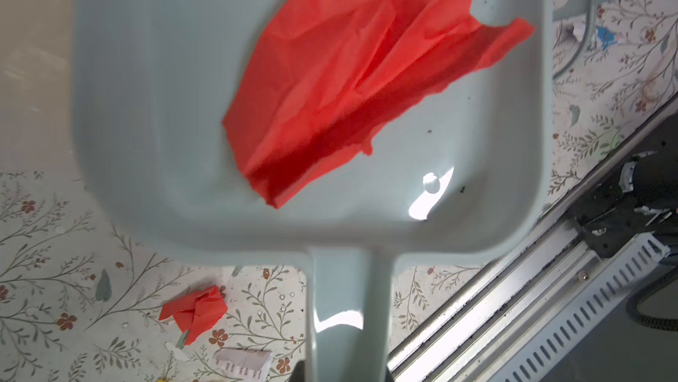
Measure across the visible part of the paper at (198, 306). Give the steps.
True size ≈ 5.9 cm
Opposite edges: (177, 324), (219, 291)
Apparent size = sqrt((219 - 177)^2 + (324 - 291)^2) = 53 px
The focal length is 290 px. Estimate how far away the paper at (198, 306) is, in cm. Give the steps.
Distance from the camera = focal length * true size / apparent size = 290 * 5.9 / 53 = 32.3 cm
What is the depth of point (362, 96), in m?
0.097
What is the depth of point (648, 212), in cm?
33.6
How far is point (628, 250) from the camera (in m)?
0.352
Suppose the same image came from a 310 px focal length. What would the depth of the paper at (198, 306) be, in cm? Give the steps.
Distance from the camera = focal length * true size / apparent size = 310 * 5.9 / 53 = 34.5 cm
